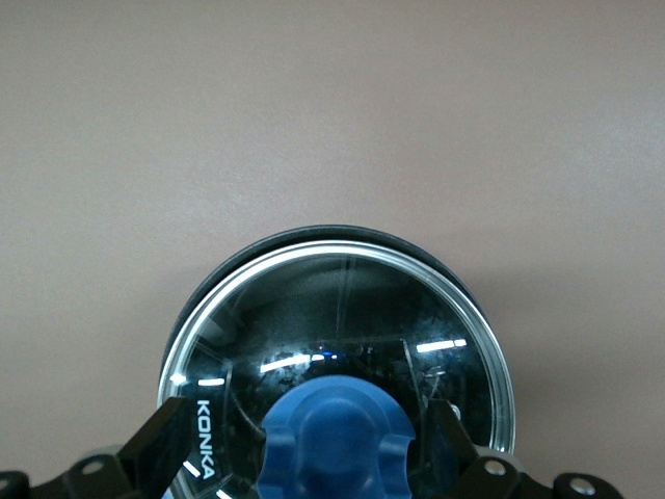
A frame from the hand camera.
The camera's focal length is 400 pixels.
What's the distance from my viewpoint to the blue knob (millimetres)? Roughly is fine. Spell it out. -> One hundred forty-four millimetres.
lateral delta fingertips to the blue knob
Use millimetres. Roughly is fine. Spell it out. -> Right twelve millimetres.
